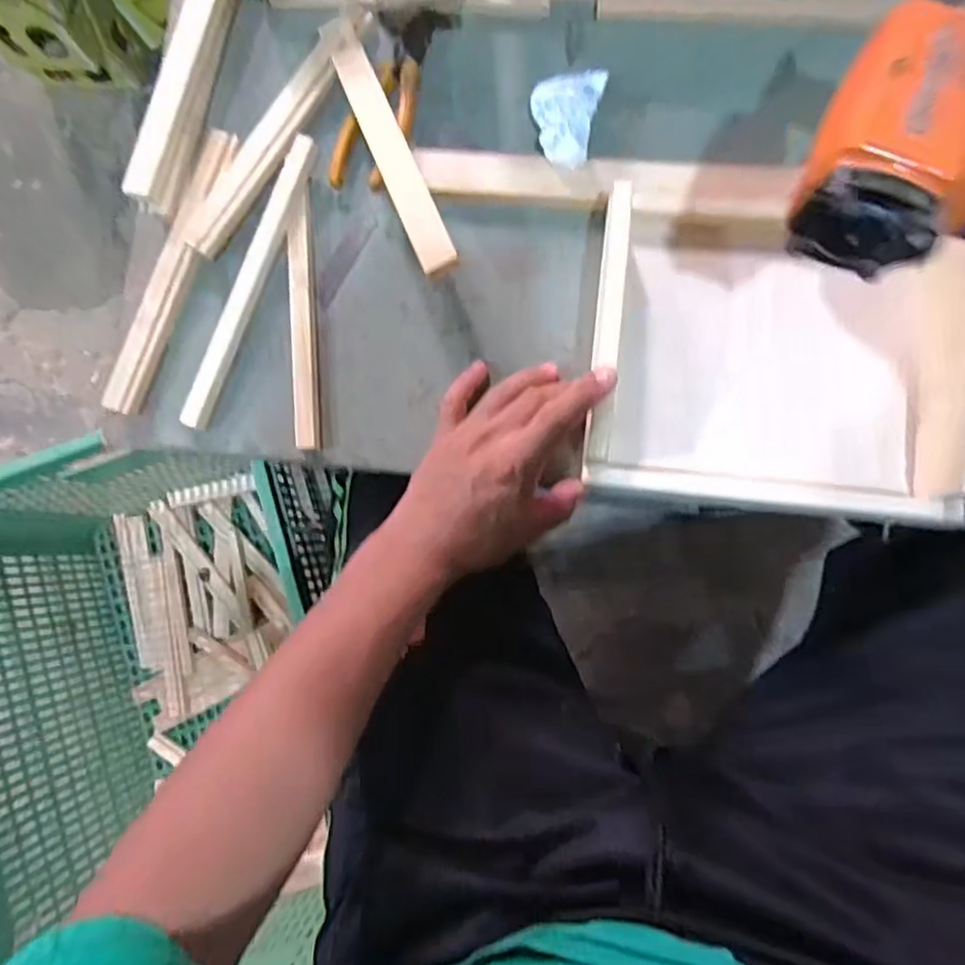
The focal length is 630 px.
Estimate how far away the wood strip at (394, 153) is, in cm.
44.3
